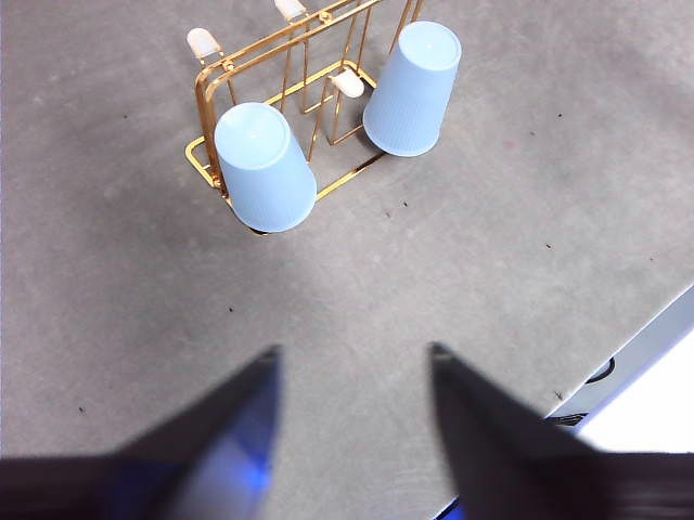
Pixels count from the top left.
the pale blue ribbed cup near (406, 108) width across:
7 cm.
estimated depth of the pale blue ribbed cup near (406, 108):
46 cm.
